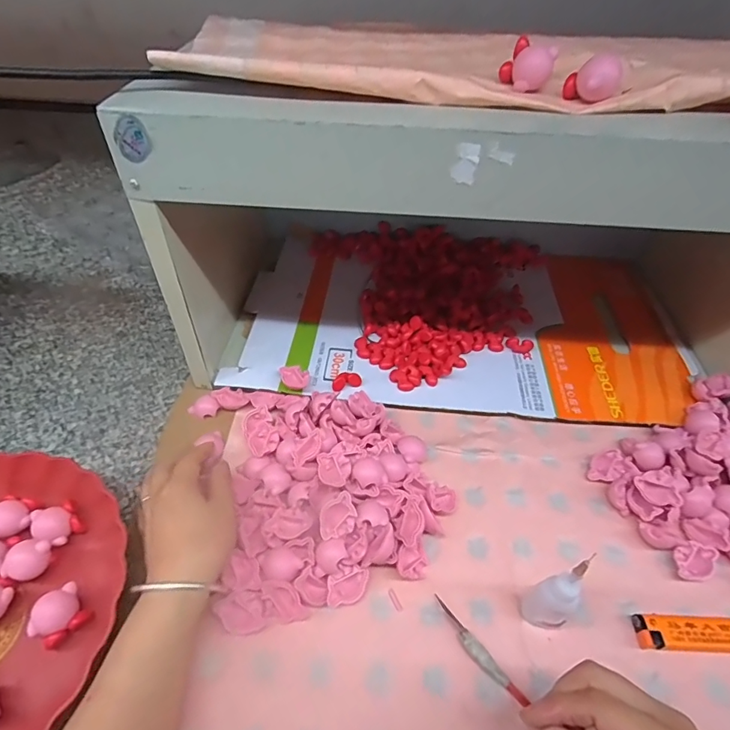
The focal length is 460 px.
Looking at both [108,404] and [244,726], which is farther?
[108,404]

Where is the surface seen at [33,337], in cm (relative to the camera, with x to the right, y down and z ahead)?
(-39.5, -3.3, 54.6)

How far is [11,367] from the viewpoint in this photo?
515mm

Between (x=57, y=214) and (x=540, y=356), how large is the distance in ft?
2.418

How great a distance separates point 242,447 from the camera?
1.467 ft

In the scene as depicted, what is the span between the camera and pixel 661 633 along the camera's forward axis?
33.6 cm

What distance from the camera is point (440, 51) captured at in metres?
0.411

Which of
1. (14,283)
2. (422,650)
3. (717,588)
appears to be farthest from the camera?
(14,283)

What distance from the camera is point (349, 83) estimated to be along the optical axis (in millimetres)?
310

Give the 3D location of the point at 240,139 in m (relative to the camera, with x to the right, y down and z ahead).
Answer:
(-0.083, -0.149, 0.303)

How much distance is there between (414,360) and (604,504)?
0.225 meters

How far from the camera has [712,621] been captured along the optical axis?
34.0cm

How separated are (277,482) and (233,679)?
140mm

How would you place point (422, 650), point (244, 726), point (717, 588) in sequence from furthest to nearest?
point (717, 588)
point (422, 650)
point (244, 726)

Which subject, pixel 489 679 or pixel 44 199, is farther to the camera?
pixel 44 199

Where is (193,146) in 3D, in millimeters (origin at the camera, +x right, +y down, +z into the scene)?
(-116, -147, 309)

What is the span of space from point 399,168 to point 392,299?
0.831 ft

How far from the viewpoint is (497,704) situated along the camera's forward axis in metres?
0.315

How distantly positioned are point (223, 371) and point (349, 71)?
309 millimetres

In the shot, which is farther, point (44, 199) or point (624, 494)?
point (44, 199)

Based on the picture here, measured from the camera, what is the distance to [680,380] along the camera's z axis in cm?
49.4

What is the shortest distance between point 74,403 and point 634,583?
55.5 centimetres

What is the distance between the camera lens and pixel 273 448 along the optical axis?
425 millimetres
